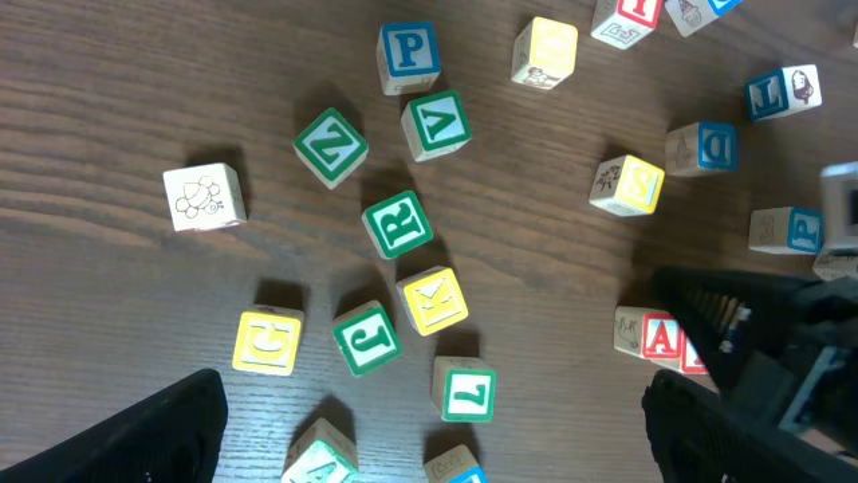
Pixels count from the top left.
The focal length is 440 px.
<question>Is the width of the yellow block located at [270, 326] above 10 millimeters? Reply YES or NO.</question>
<answer>YES</answer>
<question>Is the green-lettered block located at [394, 219] small enough across to fit a 20 millimeters opening? Reply YES or NO.</question>
<answer>NO</answer>
<question>Measure how far the green-lettered block located at [394, 219] and the blue-framed wooden cube located at [406, 51] are from each other.</question>
<answer>~94 millimeters</answer>
